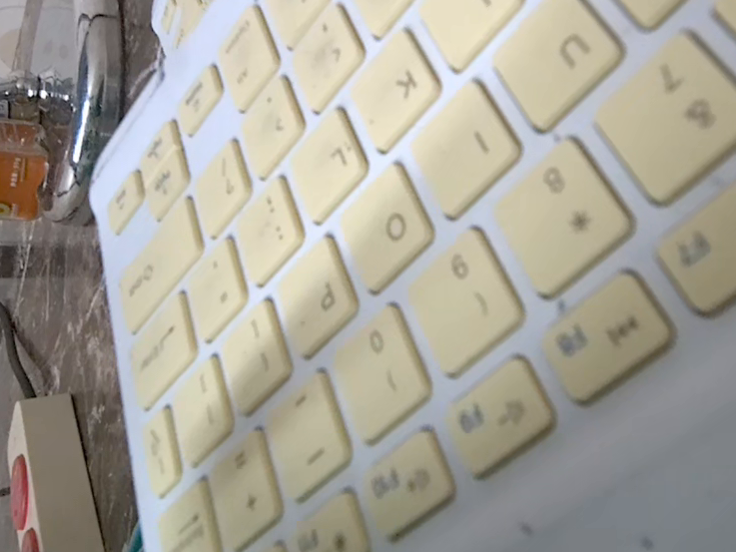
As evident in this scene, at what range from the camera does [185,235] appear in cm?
14.2

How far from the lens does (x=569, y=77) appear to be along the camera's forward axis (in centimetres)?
8.5

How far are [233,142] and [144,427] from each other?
5.7 cm

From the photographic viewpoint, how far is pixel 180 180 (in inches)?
5.74

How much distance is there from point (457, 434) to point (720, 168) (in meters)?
0.045

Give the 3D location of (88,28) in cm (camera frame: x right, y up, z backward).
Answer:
(-14.8, 12.4, -34.7)

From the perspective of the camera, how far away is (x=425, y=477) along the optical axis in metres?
0.093

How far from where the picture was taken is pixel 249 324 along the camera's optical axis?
123 millimetres

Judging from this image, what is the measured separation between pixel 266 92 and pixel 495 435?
7.6 cm

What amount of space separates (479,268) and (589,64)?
0.096 ft

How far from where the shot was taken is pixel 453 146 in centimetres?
9.7

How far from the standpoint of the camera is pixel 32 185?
377 mm

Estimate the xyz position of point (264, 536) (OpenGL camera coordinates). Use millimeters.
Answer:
(-17, -38, -113)

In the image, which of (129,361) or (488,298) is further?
(129,361)

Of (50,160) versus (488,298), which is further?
(50,160)

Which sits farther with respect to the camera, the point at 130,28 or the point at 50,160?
the point at 50,160

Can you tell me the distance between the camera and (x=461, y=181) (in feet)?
0.313

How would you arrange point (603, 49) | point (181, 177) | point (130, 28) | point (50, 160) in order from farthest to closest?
1. point (50, 160)
2. point (130, 28)
3. point (181, 177)
4. point (603, 49)

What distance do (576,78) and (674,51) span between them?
0.012 m

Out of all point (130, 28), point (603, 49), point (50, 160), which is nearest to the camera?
point (603, 49)

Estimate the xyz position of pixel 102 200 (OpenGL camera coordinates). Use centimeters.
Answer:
(-6.7, 1.9, -17.0)

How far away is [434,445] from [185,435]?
0.192ft

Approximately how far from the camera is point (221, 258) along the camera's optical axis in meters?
0.132
